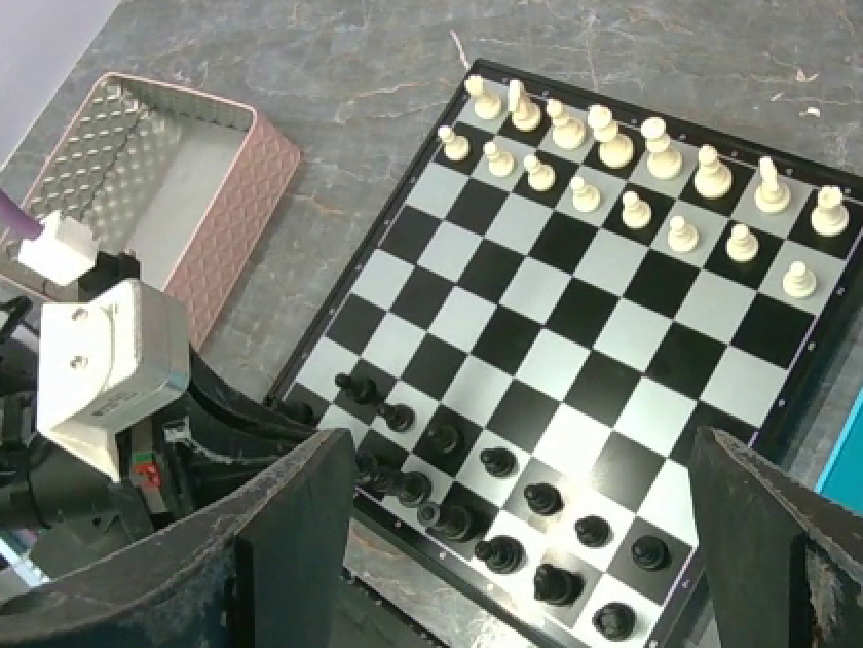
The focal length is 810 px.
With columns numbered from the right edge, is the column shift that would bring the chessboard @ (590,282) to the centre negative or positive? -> positive
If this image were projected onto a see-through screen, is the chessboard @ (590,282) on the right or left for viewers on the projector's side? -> right
